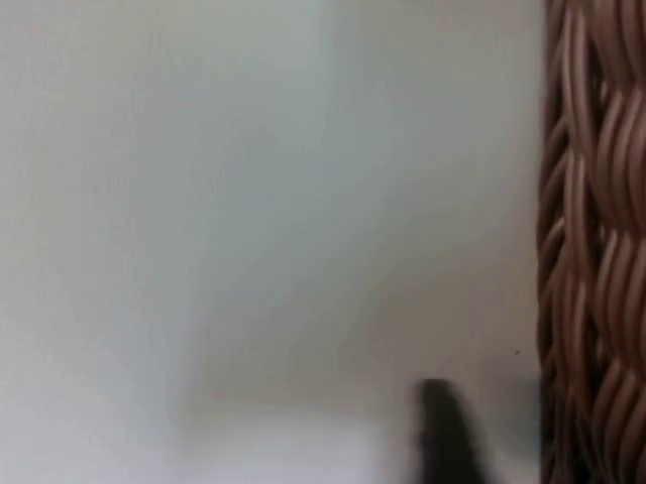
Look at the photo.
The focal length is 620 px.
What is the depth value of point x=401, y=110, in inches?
The distance between the lens and point x=401, y=110 is 4.7 in.
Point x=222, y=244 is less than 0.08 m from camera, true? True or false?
false
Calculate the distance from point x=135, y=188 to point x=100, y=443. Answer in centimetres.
A string stretched from point x=135, y=188 to point x=100, y=443 would measure 4.8 cm.
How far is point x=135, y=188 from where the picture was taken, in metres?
The distance from the camera to point x=135, y=188 is 0.108 m.
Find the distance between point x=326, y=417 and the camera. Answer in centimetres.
Measured from the camera, point x=326, y=417 is 12.8 cm away.
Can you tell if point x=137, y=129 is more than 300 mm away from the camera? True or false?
false
